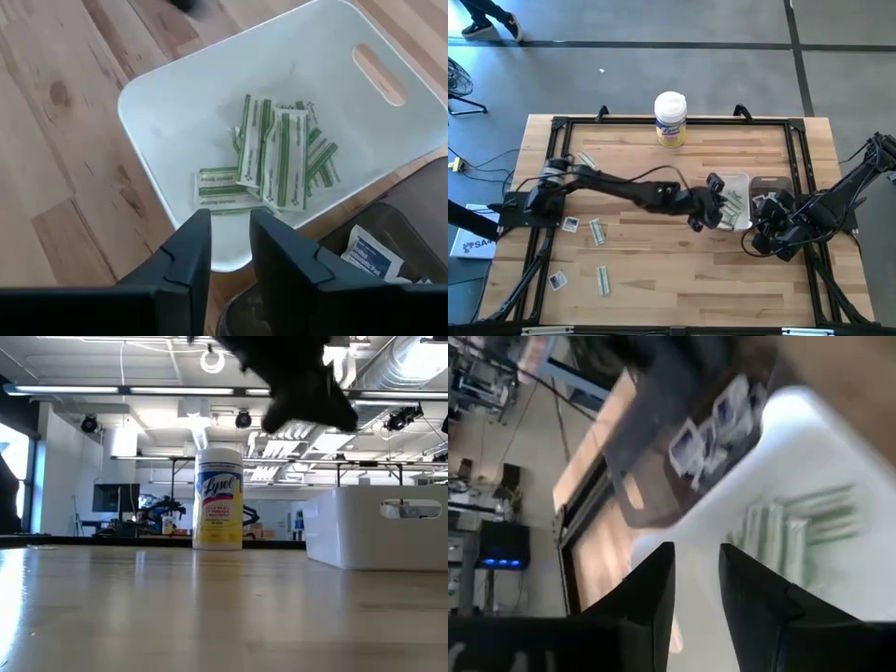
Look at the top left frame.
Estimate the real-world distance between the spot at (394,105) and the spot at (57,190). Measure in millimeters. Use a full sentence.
The straight-line distance between the spot at (394,105) and the spot at (57,190) is 282 mm.

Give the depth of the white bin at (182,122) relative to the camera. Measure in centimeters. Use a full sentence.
The distance between the lens and the white bin at (182,122) is 27.0 cm.

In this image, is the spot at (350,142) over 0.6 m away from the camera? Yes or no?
no

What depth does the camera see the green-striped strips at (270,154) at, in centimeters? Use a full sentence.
The green-striped strips at (270,154) has a depth from the camera of 26.3 cm.

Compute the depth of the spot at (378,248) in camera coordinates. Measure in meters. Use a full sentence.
In this image, the depth of the spot at (378,248) is roughly 0.251 m.

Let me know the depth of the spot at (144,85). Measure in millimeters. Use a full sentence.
The z-distance from the camera to the spot at (144,85) is 202 mm.

